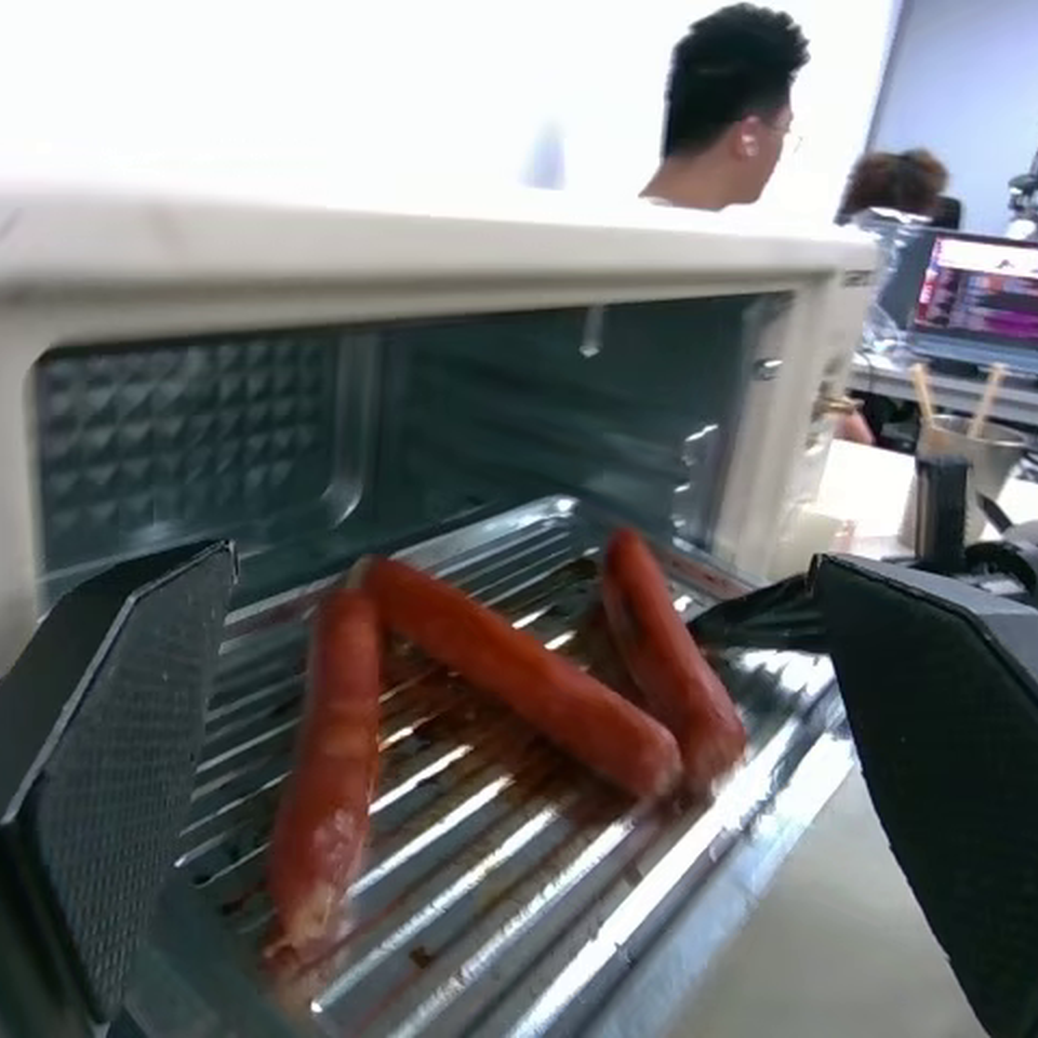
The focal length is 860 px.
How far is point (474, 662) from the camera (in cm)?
23.5
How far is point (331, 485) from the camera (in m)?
0.42
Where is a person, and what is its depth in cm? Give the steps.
Location: (736, 98)
Edge pixels: (665, 95), (790, 123)
Size in the image = √((790 - 665)² + (123 - 95)²) = 128 px
Actual size ≈ 17.7 cm
Depth = focal length · actual size / size in the image = 860 · 17.7 / 128 = 118.9 cm
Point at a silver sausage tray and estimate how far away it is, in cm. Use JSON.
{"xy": [485, 863], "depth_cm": 18.6}
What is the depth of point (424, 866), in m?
0.18
